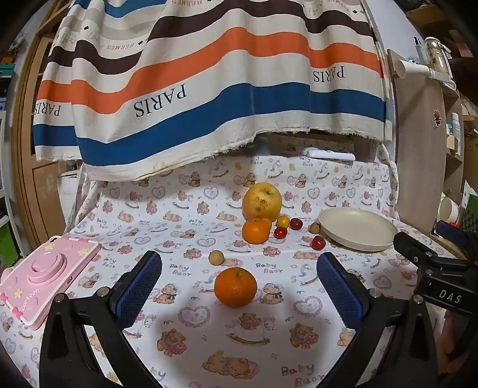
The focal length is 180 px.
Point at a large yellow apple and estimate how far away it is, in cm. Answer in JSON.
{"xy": [263, 200], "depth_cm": 37.3}
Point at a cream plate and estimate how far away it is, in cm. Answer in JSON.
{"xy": [359, 229], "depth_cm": 34.4}
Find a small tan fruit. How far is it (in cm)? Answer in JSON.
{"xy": [216, 256], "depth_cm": 26.1}
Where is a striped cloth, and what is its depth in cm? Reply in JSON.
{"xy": [148, 87], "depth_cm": 30.7}
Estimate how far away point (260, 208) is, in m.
0.375
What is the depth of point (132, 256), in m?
0.269
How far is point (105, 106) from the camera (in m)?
0.305
